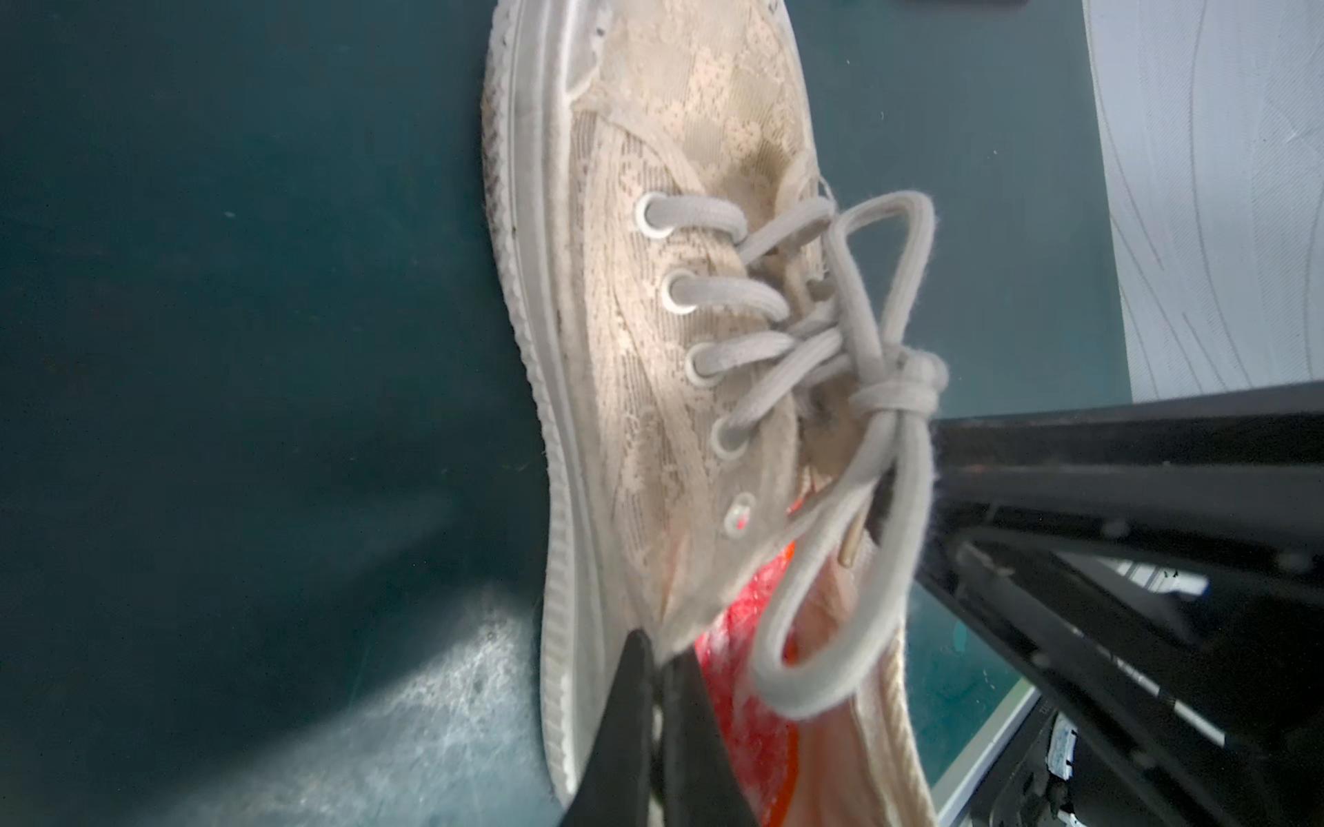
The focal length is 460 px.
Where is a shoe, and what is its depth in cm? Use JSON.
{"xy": [728, 394], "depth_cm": 10.7}
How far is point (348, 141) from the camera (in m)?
0.11
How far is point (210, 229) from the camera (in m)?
0.10
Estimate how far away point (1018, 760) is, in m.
0.26
